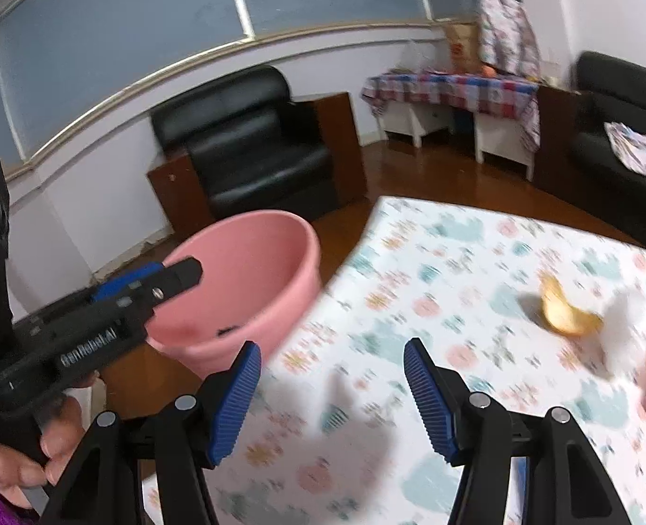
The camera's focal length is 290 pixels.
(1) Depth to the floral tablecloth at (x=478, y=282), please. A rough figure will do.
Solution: 247 millimetres
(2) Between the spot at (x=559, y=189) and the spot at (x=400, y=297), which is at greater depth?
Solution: the spot at (x=559, y=189)
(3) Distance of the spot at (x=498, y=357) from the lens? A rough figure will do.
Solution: 187 millimetres
